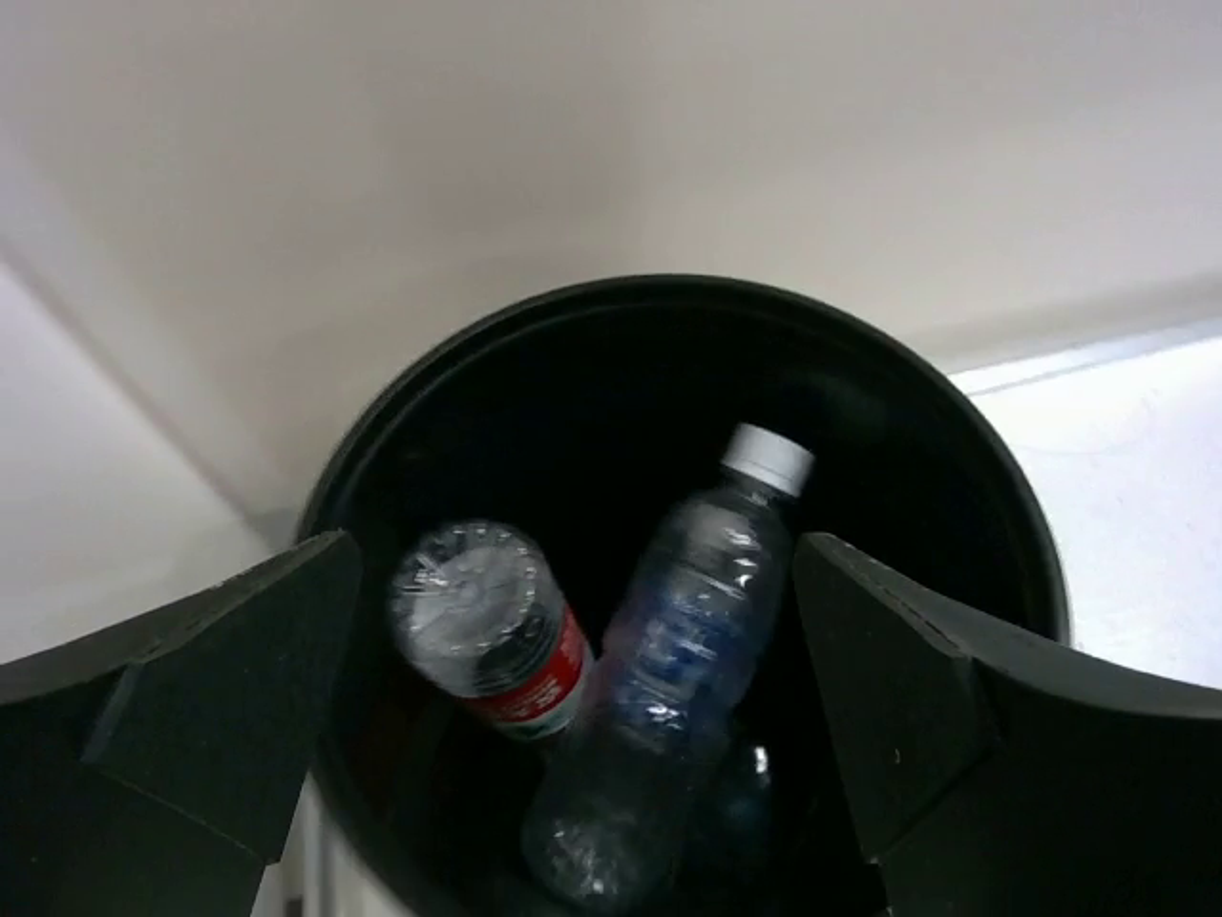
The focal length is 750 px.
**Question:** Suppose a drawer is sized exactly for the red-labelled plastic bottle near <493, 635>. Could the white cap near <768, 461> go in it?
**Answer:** Yes.

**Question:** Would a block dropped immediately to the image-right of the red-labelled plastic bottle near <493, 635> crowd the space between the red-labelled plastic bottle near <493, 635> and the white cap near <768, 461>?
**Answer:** Yes.

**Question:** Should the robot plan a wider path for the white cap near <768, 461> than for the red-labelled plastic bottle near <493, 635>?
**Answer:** No.

